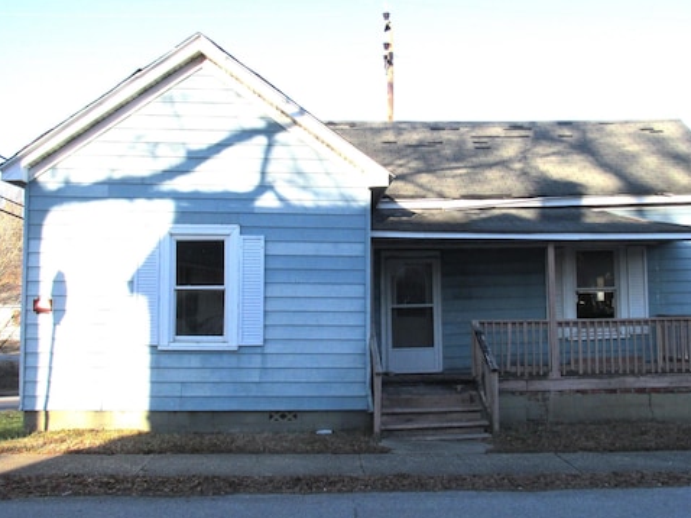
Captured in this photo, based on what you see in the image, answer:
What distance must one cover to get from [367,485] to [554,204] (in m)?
6.87

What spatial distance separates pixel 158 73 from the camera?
33.3ft

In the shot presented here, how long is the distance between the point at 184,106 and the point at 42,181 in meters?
2.10

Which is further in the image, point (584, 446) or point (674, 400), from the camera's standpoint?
point (674, 400)

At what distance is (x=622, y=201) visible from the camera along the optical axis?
1256 cm

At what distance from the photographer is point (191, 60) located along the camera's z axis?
1032 cm

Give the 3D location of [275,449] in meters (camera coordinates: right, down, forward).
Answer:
(-0.82, 2.22, 9.03)

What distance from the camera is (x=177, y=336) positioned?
10268 millimetres

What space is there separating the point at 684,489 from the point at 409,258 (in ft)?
20.4

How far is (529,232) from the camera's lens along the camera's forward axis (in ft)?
34.9

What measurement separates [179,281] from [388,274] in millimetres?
3669

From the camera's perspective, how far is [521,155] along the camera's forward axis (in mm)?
14246

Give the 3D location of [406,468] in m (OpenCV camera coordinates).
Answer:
(0.66, 2.22, 8.16)

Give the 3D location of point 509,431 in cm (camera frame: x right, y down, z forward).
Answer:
(219, 230, 1016)

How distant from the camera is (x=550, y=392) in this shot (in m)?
10.9

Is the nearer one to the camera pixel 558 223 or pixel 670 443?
pixel 670 443

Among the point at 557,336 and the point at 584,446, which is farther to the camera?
the point at 557,336

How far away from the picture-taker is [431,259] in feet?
41.2

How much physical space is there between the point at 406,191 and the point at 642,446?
5627 mm

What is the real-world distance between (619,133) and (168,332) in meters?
9.98

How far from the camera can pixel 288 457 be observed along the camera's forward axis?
28.4ft
